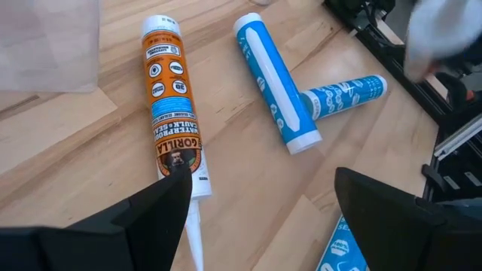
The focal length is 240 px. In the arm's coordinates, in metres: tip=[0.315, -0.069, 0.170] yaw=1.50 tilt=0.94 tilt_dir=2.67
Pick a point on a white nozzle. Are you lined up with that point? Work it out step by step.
White nozzle: at (193, 221)
Spot straight below the gripper: (171, 229)
Offset right in the image ≈ 0.013 m
Offset up in the image ≈ 0.004 m
Image right, in the arm's axes = (cos(yaw), sin(yaw)) = (cos(1.50), sin(1.50)) = (0.071, 0.997)
Image up, in the arm's axes = (-sin(yaw), cos(yaw)) = (-0.997, 0.071)
Move = offset right * image right + offset up * image up = 0.013 * (0.071, 0.997) + 0.004 * (-0.997, 0.071) = (-0.003, 0.013) m
New position = tip + move = (0.315, -0.069) + (-0.003, 0.013) = (0.312, -0.056) m
Length of the move = sqrt((-0.003)^2 + 0.013^2) = 0.013 m
Lined up (within 0.02 m)? 0.013 < 0.02, so yes
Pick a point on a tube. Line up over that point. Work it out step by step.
Tube: at (179, 150)
Spot straight below the gripper: (171, 229)
Offset right in the image ≈ -0.014 m, ignoring height (the point only appears right of the landing spot because of the viewpoint)
Offset up in the image ≈ 0.065 m
Image right, in the arm's axes = (cos(yaw), sin(yaw)) = (cos(1.50), sin(1.50)) = (0.071, 0.997)
Image up, in the arm's axes = (-sin(yaw), cos(yaw)) = (-0.997, 0.071)
Move = offset right * image right + offset up * image up = -0.014 * (0.071, 0.997) + 0.065 * (-0.997, 0.071) = (-0.066, -0.009) m
New position = tip + move = (0.315, -0.069) + (-0.066, -0.009) = (0.249, -0.078) m
Length of the move = sqrt((-0.066)^2 + (-0.009)^2) = 0.067 m
Lined up already (within 0.02 m)? 0.067 >= 0.02, so no
